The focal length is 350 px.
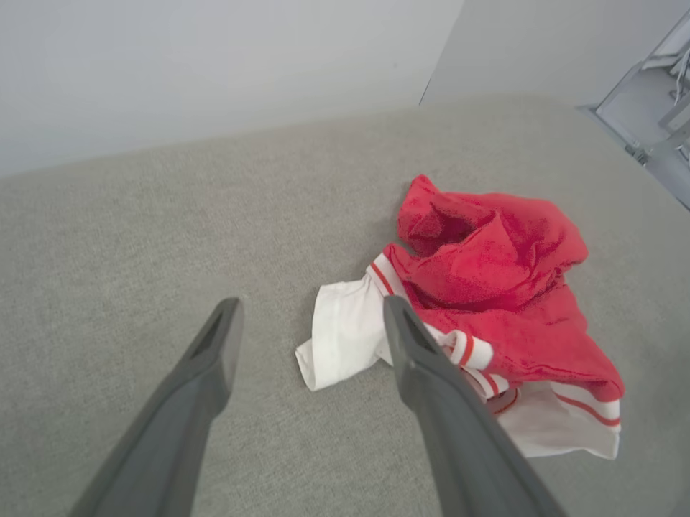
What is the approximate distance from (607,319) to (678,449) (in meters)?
0.121

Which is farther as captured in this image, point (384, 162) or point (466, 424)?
point (384, 162)

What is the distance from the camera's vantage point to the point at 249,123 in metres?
0.548

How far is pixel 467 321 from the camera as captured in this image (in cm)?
21.6

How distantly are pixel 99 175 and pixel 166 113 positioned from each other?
0.191 m

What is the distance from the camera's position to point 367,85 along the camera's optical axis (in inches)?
24.96

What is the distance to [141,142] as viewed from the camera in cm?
46.7

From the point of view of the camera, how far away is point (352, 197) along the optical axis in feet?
1.154

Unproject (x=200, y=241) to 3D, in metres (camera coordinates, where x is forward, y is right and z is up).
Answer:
(0.285, -0.120, 0.014)

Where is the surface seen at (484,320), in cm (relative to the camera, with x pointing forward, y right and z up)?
(21.7, 8.2, -3.7)

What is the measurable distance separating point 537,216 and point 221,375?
0.252 metres

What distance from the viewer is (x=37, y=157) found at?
0.400 metres

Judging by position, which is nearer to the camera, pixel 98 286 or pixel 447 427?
pixel 447 427

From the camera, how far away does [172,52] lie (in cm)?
40.0

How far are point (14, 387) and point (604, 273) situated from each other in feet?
1.717

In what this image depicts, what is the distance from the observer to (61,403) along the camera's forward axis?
0.202 metres

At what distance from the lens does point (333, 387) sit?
9.76 inches

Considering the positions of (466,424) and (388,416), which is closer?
(466,424)

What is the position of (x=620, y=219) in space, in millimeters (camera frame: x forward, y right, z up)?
(452, 342, 49)

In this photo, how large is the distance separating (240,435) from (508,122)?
533 millimetres

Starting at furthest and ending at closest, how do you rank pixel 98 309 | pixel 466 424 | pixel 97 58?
1. pixel 97 58
2. pixel 98 309
3. pixel 466 424

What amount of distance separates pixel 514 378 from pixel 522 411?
0.116ft

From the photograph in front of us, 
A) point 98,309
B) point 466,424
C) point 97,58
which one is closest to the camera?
point 466,424
